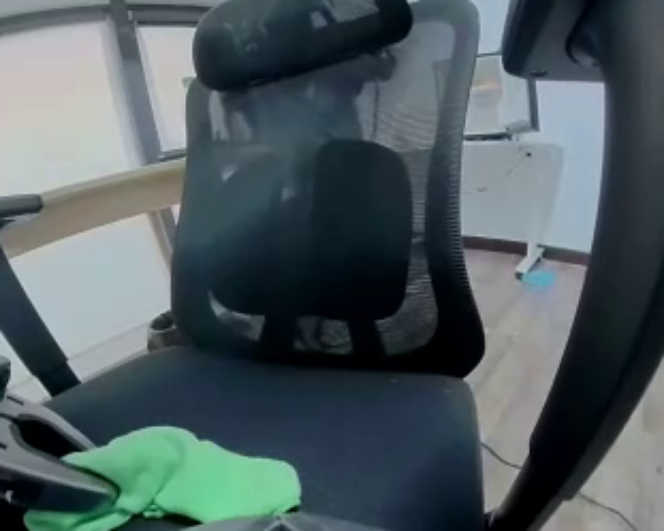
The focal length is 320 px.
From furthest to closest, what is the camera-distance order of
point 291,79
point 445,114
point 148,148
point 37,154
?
point 148,148 > point 37,154 > point 291,79 > point 445,114

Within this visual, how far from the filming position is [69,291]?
1256mm

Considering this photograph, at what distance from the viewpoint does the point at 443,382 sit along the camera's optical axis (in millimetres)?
308

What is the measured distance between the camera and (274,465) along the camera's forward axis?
0.181m

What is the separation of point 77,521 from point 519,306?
1.736m

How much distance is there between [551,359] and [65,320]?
6.850 feet

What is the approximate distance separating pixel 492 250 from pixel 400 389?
2.446 metres

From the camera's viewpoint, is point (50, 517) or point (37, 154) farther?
point (37, 154)

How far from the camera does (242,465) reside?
176 millimetres

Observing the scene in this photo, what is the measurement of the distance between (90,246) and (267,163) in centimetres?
136.8

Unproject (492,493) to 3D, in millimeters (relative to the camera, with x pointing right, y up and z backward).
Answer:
(377, -471, -565)

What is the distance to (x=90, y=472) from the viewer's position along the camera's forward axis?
5.81 inches

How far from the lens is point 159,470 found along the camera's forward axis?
0.162 metres

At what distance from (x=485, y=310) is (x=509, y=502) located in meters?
1.457

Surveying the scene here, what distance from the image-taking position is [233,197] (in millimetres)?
491

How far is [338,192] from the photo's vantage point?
1.395 ft

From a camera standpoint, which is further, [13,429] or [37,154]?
[37,154]

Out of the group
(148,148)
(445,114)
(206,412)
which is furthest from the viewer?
(148,148)

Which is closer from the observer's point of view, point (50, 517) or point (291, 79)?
point (50, 517)

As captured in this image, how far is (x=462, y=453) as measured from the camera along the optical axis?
196mm

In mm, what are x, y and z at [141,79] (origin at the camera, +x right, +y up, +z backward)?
(-923, 1026, -1493)

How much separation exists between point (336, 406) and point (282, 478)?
11.4 cm

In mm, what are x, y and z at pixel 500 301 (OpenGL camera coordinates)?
(842, -146, -1559)
